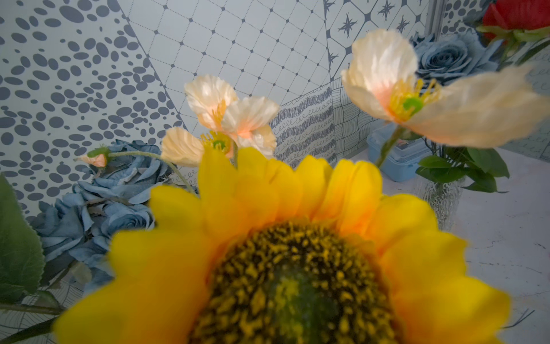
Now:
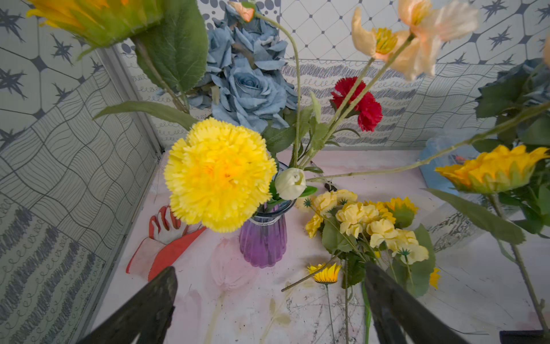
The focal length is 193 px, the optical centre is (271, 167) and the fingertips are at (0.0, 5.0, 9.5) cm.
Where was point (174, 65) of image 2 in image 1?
[7, 275]
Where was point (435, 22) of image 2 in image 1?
[232, 124]
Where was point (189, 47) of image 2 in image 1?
[12, 250]
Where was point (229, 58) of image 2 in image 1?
[88, 219]
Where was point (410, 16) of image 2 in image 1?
[213, 123]
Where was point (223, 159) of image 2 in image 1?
out of view
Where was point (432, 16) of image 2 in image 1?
[228, 118]
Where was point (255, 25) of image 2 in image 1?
[120, 163]
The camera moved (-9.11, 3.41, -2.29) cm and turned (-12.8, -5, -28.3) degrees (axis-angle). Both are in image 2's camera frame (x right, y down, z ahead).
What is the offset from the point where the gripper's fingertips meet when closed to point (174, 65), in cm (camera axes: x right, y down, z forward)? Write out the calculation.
Same point in image 1: (7, 275)
Lens distortion: small
Without the rotation = (7, 275) rotated by (12.8, 5, 28.3) degrees = (48, 105)
Shift in x = 48 - 174 = -126 px
Pixels from centre = 48 - 271 = -223 px
Depth = (focal length * move right - pixels from centre * move ahead) / shift = (193 * (-9.11) - (-223) * (-2.29)) / (-126) = (-1758.23 - 510.67) / (-126) = -2268.9 / (-126) = 18.0 cm
Right of the camera ≈ -9.0 cm
Down from the camera ≈ -8.9 cm
From the fingertips = (right, down, depth) - fingertips = (-9.0, -8.9, 18.0) - (0.0, 5.0, 9.5) = (-9.0, -13.9, 8.5) cm
Between the fingers? no
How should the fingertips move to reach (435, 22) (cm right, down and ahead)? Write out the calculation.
Same point in image 1: (232, 124)
Lens distortion: small
Without the rotation = (232, 124) rotated by (12.8, 5, 28.3) degrees = (284, 67)
Shift in x = 284 - 435 = -151 px
Pixels from centre = 284 - 271 = 13 px
Depth = (focal length * move right - pixels from centre * move ahead) / shift = (193 * (-9.11) - 13 * (-2.29)) / (-151) = (-1758.23 - (-29.77)) / (-151) = -1728.46 / (-151) = 11.4 cm
Right of the camera ≈ 9.7 cm
Down from the camera ≈ -8.0 cm
From the fingertips = (right, down, depth) - fingertips = (9.7, -8.0, 11.4) - (0.0, 5.0, 9.5) = (9.7, -13.0, 1.9) cm
Between the fingers? no
